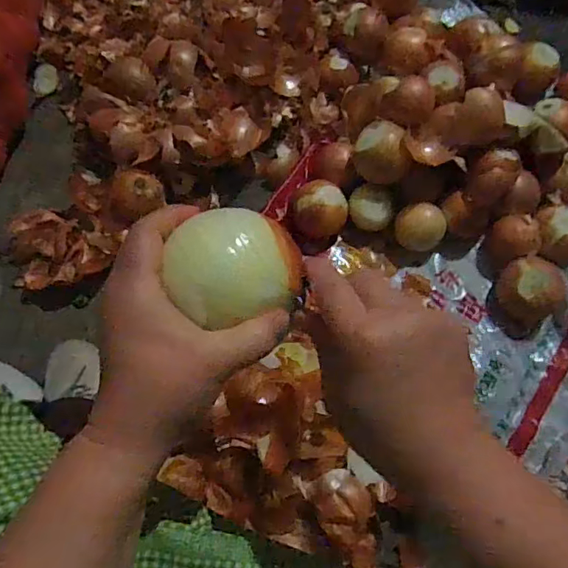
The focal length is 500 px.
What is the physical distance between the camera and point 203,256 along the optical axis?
0.974 ft

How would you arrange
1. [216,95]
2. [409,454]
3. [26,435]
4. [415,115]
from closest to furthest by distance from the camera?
[409,454], [26,435], [415,115], [216,95]

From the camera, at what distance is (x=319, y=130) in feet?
3.079

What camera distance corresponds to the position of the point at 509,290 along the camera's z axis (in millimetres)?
847

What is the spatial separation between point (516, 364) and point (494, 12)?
798 millimetres

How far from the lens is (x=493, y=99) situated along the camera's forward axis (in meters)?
0.759

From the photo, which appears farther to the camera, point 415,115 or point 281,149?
point 281,149

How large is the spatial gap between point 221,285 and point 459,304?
0.662m

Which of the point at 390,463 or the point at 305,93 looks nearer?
the point at 390,463

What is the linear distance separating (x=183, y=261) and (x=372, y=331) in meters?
0.118

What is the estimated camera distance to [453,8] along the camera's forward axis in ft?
3.540

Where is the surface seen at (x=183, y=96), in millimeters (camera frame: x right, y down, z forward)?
(-181, -337, 895)

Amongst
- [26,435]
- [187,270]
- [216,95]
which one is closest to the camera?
[187,270]

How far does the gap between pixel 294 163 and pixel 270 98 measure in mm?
131

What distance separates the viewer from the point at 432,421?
0.830ft

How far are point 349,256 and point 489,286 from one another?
0.250m

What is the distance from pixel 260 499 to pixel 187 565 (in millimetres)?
390

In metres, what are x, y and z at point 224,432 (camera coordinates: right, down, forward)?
(-0.081, 0.201, 0.684)

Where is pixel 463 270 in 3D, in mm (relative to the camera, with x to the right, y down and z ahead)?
(320, -24, 887)

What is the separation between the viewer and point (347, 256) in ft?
2.926

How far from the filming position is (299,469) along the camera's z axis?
702 millimetres

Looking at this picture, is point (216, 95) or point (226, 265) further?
point (216, 95)

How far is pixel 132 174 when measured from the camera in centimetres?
82.4
